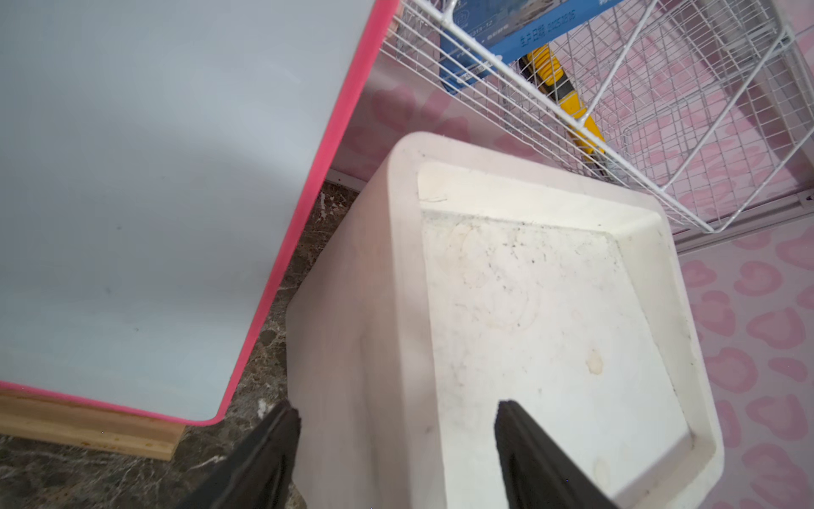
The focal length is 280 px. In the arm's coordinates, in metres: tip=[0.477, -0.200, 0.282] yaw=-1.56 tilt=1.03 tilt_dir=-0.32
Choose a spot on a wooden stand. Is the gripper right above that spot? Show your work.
Wooden stand: at (154, 432)
Spot straight below the gripper: (387, 414)
Error right in the picture ~ -0.095 m
Error up in the picture ~ -0.012 m
Picture right, in the arm's axes = (cos(yaw), sin(yaw)) = (cos(-1.56), sin(-1.56)) = (0.011, -1.000)
Picture up, in the arm's axes = (-sin(yaw), cos(yaw)) = (1.000, 0.011)
Move = error right * picture right + error up * picture up = -0.095 * (0.011, -1.000) + (-0.012) * (1.000, 0.011) = (-0.013, 0.095) m
Goal = tip + move = (0.477, -0.200) + (-0.013, 0.095) = (0.464, -0.105) m
Distance to move = sqrt((-0.013)**2 + 0.095**2) = 0.096 m
Lined up (within 0.02 m)? 0.096 >= 0.02, so no
